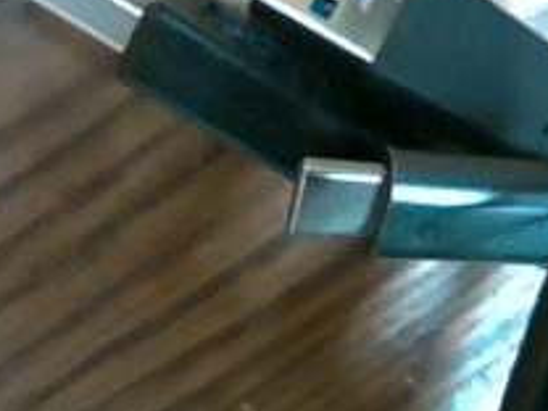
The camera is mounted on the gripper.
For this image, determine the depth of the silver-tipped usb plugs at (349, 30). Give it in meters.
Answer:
Its depth is about 0.084 meters.
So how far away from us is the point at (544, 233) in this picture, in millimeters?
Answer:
Maybe 83 millimeters.
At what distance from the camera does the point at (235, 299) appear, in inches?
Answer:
I'd say 4.0 inches.
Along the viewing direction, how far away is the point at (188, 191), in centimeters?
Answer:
It's roughly 10.0 centimeters from the lens.
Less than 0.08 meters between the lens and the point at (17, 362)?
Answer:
Nope
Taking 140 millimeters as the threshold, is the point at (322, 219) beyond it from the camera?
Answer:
Nope
